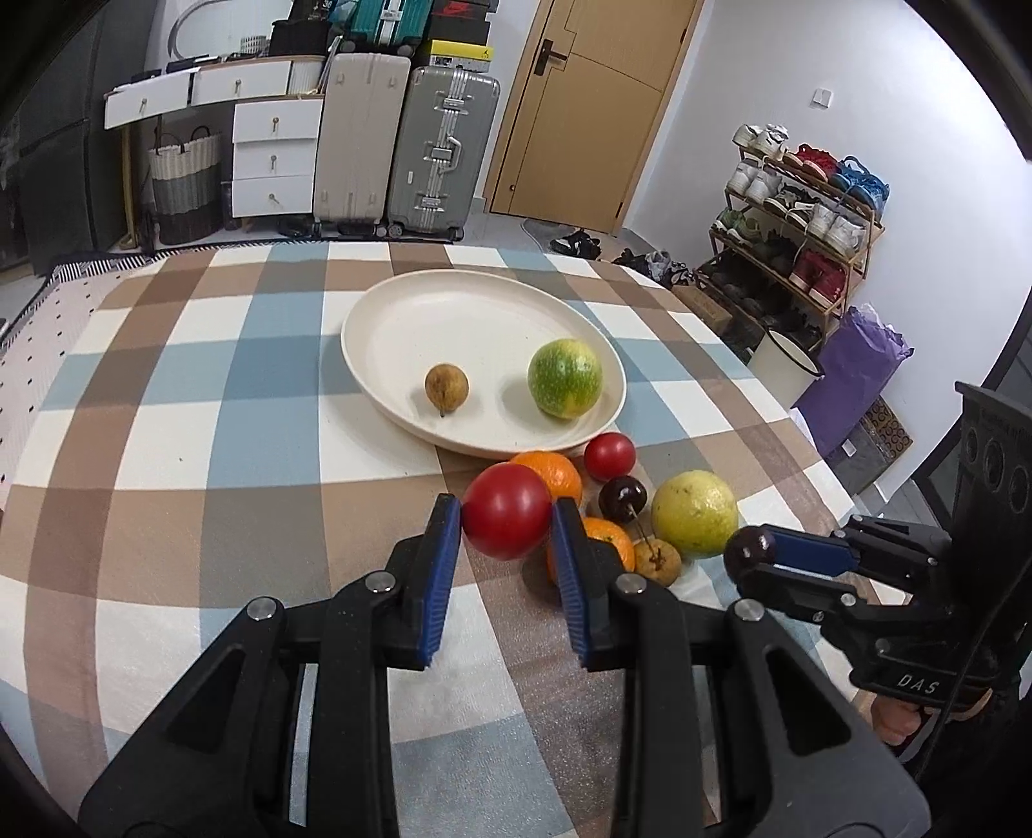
Question: Which would need the larger protective sleeve, the green-yellow citrus or the small brown fruit @ (447, 387)?
Answer: the green-yellow citrus

Question: If the red tomato @ (505, 519) were picked up and set down right beside the green-yellow citrus, would it have moved mostly toward the camera or away from the camera?
Answer: away from the camera

Question: Which of the green-yellow citrus or the small brown fruit @ (447, 387) would leave more free room in a box after being packed?
Answer: the small brown fruit

Question: Does `assert z(the red tomato @ (505, 519)) >= z(the small brown fruit @ (447, 387))` pass, with z the distance along the camera's optical axis?
Answer: no

